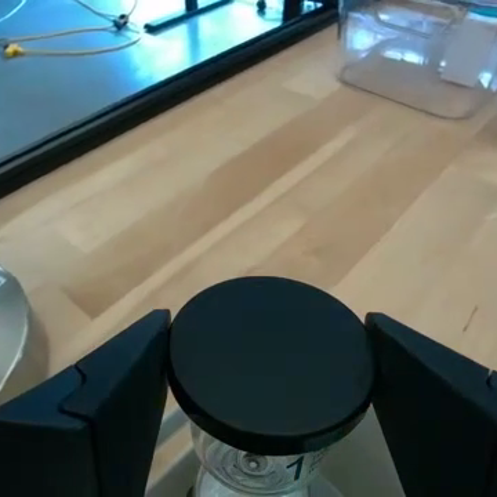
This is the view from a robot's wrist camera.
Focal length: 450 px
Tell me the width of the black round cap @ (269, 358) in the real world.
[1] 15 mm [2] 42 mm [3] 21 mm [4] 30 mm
2

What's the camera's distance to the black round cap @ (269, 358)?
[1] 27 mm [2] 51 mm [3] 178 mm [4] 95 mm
4

